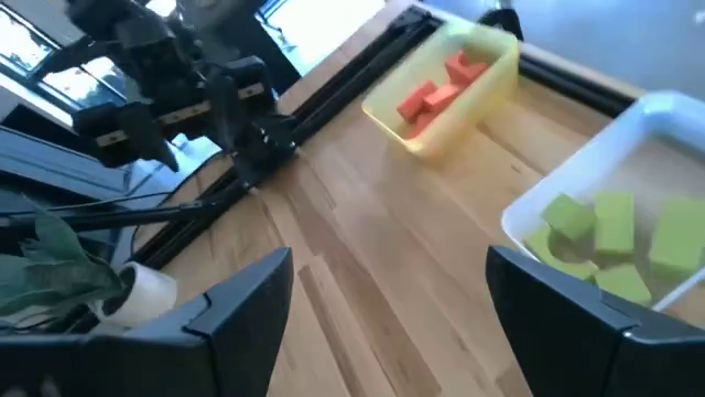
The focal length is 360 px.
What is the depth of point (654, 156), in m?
0.346
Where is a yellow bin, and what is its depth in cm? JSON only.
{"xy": [488, 44], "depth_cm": 46.6}
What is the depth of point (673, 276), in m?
0.293
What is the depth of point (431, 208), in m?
0.447
